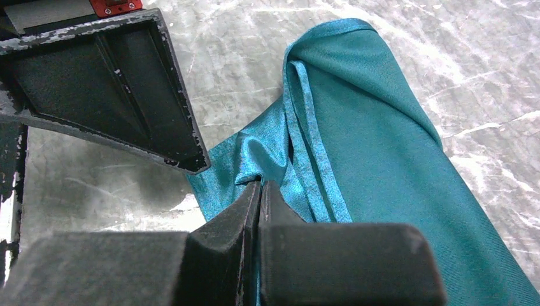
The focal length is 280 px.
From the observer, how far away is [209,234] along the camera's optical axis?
0.075 meters

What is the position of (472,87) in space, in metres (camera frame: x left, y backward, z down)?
(-0.134, -0.186, -0.043)

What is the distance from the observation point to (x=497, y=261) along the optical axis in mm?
138

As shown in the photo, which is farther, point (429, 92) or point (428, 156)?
point (429, 92)

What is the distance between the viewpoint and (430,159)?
157 millimetres

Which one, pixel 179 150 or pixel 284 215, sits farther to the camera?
pixel 179 150

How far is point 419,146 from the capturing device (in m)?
0.160

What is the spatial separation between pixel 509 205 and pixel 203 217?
183 mm

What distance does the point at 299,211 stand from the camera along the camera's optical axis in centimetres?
16.4

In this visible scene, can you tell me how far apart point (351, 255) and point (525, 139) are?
0.205 metres

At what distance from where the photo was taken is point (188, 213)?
17.3cm

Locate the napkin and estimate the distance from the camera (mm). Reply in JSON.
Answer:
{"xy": [382, 146], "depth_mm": 166}

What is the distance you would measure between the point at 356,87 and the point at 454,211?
9.0cm

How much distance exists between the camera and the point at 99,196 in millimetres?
181

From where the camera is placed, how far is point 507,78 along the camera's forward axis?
186mm

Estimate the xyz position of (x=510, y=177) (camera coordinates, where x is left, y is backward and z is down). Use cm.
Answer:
(-14.2, -16.5, 1.6)

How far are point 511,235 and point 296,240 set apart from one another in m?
0.183

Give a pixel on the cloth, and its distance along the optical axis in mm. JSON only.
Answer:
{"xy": [266, 153], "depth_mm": 173}

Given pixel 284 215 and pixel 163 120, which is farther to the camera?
pixel 163 120
